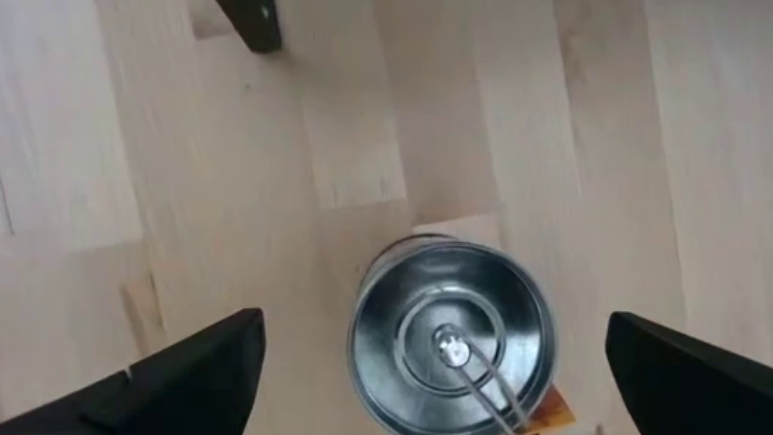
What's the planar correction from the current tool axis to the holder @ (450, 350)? 0.008 m to the right, 0.033 m down
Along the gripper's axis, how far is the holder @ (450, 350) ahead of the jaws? approximately 0.048 m
